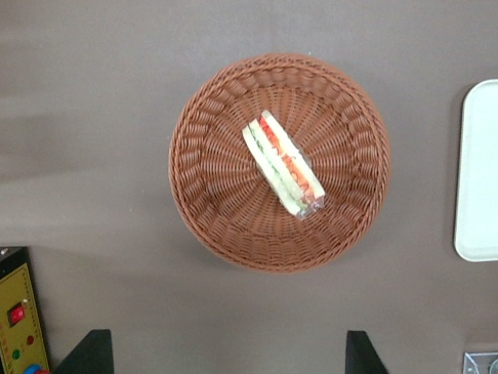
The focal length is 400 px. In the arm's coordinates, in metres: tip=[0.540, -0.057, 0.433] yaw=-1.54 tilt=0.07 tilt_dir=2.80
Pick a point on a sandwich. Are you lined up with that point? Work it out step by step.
Sandwich: pixel (283, 163)
Where the gripper would land: (258, 179)
Error right in the image ~ 0.032 m
Error up in the image ~ 0.032 m
Image right, in the arm's axes = (cos(yaw), sin(yaw)) = (cos(-1.54), sin(-1.54)) = (0.031, -1.000)
Image up, in the arm's axes = (-sin(yaw), cos(yaw)) = (1.000, 0.031)
Move = error right * image right + error up * image up = 0.032 * (0.031, -1.000) + 0.032 * (1.000, 0.031) = (0.033, -0.031) m
Target = tip + move = (0.540, -0.057) + (0.033, -0.031) = (0.573, -0.088) m
Length of the move = sqrt(0.033**2 + (-0.031)**2) = 0.045 m
Lined up (within 0.02 m)? 0.045 >= 0.02, so no
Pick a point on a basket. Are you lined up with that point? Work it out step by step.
Basket: pixel (213, 204)
Where the gripper would land: (258, 179)
Error right in the image ~ -0.066 m
Error up in the image ~ -0.036 m
Image right, in the arm's axes = (cos(yaw), sin(yaw)) = (cos(-1.54), sin(-1.54)) = (0.031, -1.000)
Image up, in the arm's axes = (-sin(yaw), cos(yaw)) = (1.000, 0.031)
Move = error right * image right + error up * image up = -0.066 * (0.031, -1.000) + (-0.036) * (1.000, 0.031) = (-0.038, 0.065) m
Target = tip + move = (0.540, -0.057) + (-0.038, 0.065) = (0.502, 0.008) m
Length of the move = sqrt((-0.038)**2 + 0.065**2) = 0.075 m
Lined up (within 0.02 m)? 0.075 >= 0.02, so no
